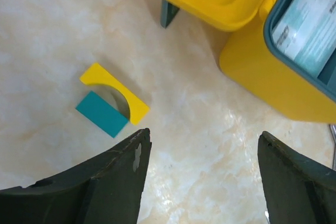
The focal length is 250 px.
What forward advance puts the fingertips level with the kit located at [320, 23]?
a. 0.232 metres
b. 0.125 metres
b.
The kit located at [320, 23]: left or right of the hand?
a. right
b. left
a.
